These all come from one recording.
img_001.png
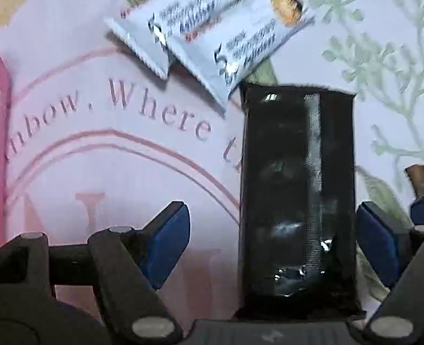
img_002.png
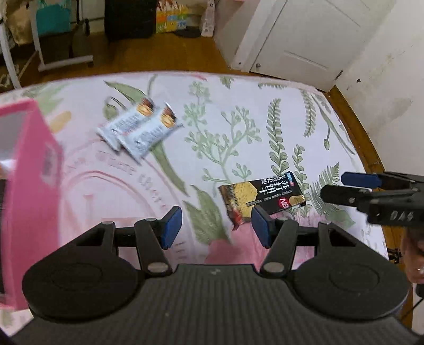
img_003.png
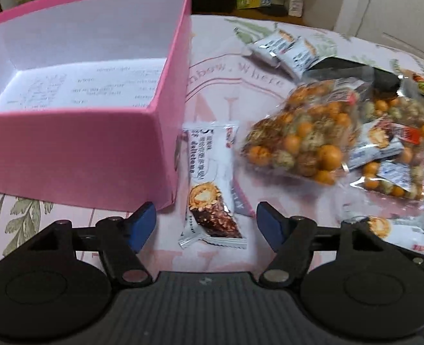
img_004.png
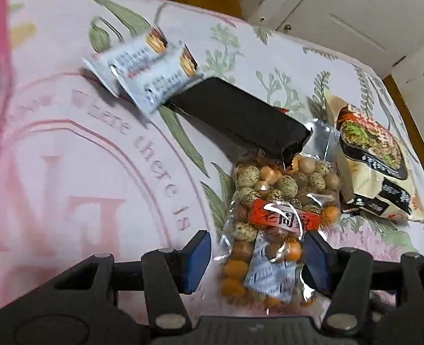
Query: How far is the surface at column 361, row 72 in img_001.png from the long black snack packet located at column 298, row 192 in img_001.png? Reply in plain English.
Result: Estimated: 97 mm.
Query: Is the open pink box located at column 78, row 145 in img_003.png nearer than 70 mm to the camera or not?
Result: no
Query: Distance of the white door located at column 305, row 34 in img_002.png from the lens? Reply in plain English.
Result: 985 mm.
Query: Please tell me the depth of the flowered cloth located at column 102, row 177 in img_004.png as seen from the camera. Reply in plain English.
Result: That's 208 mm.
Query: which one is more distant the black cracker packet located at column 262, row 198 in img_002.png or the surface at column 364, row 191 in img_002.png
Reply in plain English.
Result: The black cracker packet located at column 262, row 198 in img_002.png is more distant.
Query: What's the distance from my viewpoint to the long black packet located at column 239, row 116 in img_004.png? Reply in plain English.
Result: Its depth is about 247 mm.
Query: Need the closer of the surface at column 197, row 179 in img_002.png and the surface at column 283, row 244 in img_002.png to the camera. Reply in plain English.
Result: Pretty sure it's the surface at column 283, row 244 in img_002.png.
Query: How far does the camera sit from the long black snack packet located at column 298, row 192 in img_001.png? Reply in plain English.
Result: Maybe 186 mm.
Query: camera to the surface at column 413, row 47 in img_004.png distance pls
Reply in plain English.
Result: Around 1291 mm.
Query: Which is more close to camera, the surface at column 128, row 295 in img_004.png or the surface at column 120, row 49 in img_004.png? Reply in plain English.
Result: The surface at column 128, row 295 in img_004.png is in front.
